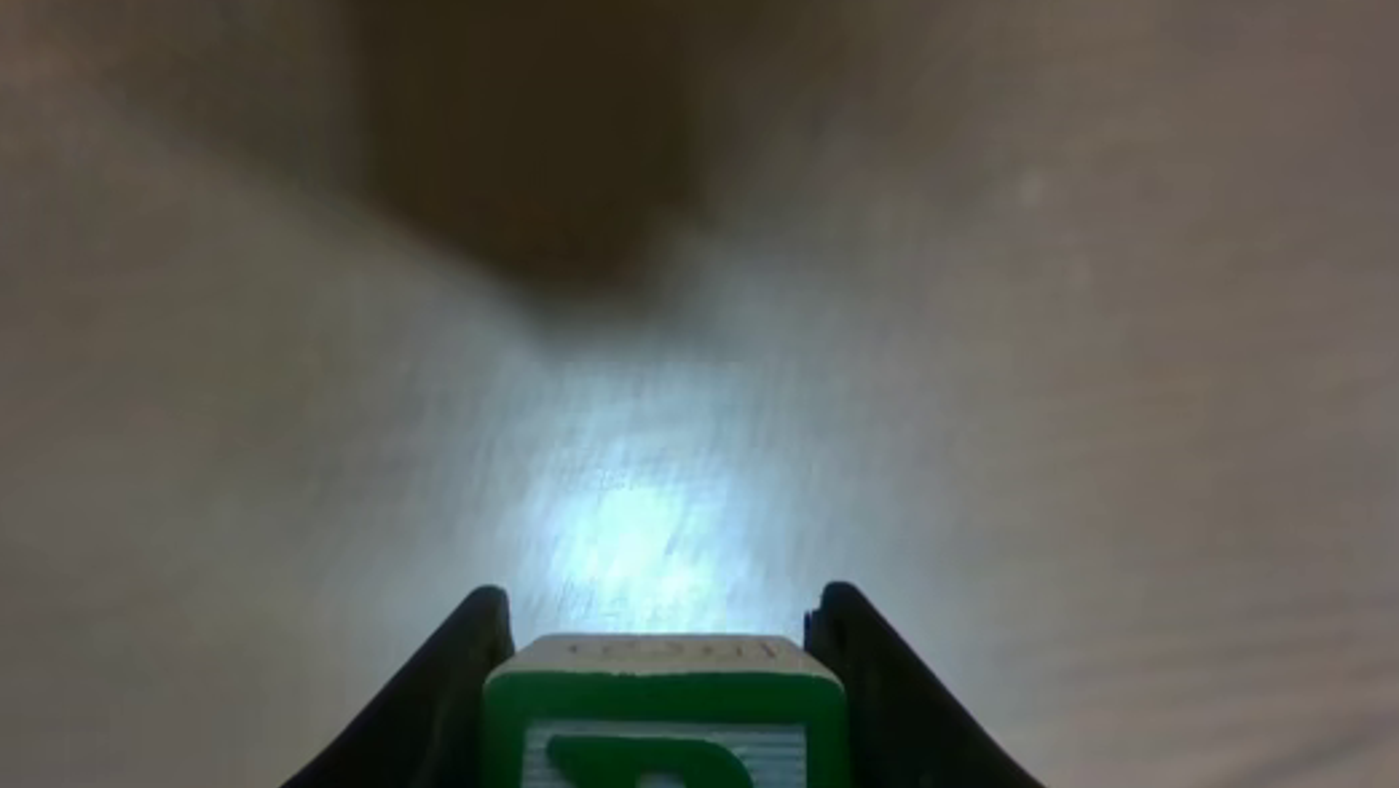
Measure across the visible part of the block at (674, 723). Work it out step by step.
Real size ≈ 2.9 cm
Opposite edges: (483, 723), (845, 723)
Size in pixels = 845 − 483 = 362 px
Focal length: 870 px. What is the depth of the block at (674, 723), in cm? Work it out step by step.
Distance = focal length × real size / size in pixels = 870 × 2.9 / 362 = 7.0 cm
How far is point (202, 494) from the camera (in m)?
0.146
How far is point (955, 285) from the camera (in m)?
0.146
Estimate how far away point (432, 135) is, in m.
0.132
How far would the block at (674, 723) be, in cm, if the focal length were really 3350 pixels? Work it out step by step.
Distance = focal length × real size / size in pixels = 3350 × 2.9 / 362 = 26.8 cm
